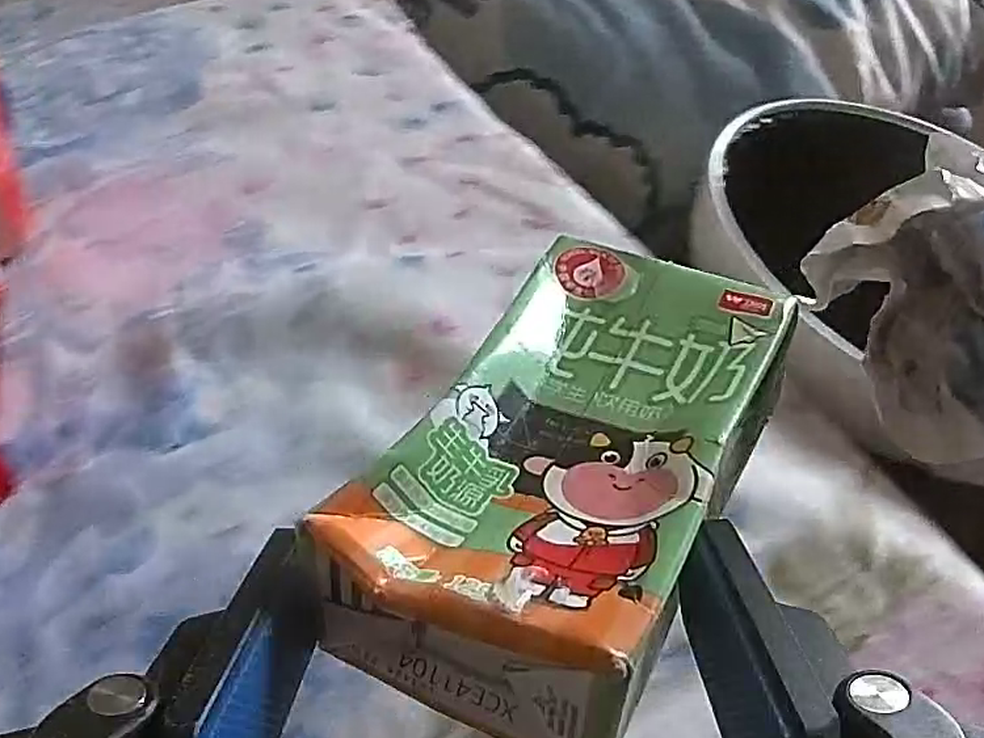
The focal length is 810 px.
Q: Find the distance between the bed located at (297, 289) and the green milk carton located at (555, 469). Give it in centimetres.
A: About 15.1 centimetres.
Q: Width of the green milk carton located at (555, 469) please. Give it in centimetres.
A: Close to 4.2 centimetres.
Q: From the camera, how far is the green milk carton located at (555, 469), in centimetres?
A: Estimated at 10.9 centimetres.
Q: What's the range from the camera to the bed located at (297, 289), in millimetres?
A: Looks like 240 millimetres.
